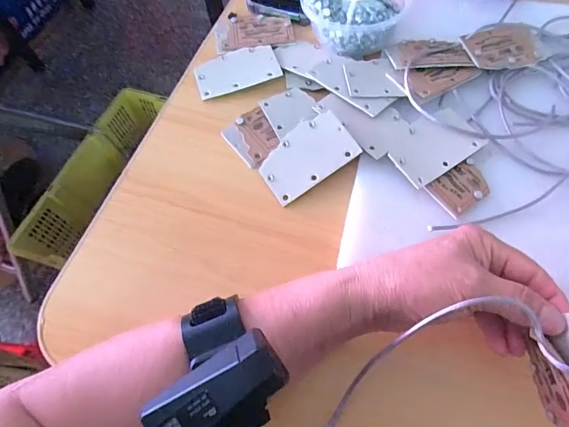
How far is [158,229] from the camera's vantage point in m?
0.35

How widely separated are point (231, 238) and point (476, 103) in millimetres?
262

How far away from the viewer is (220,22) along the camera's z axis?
0.47 m

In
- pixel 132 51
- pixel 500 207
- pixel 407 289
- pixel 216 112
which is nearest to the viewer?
pixel 407 289

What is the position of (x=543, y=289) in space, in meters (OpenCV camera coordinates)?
(0.158, 0.047, 0.230)

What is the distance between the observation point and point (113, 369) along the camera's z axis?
237 mm

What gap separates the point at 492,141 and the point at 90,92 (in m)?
1.49

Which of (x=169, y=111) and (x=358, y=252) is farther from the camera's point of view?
(x=169, y=111)

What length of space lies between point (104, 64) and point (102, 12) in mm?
198

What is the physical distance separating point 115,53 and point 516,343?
1.65 metres

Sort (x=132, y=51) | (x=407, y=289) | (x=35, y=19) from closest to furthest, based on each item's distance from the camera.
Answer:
(x=407, y=289) < (x=35, y=19) < (x=132, y=51)

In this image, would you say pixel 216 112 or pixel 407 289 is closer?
pixel 407 289

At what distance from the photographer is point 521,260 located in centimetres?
23.7

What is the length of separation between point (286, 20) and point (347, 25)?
95 millimetres

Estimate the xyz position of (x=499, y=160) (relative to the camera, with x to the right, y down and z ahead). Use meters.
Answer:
(0.194, -0.048, 0.343)

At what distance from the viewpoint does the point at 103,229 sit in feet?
1.14

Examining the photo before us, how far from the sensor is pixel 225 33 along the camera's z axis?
45.4 centimetres

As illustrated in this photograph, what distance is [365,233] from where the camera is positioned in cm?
32.3

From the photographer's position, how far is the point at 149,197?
1.190 feet

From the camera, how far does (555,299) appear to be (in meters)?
0.23

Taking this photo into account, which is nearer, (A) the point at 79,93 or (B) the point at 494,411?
(B) the point at 494,411

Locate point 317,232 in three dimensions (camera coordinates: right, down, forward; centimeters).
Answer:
(2.9, 1.6, 33.9)

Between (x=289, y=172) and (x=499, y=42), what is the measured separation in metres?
0.26
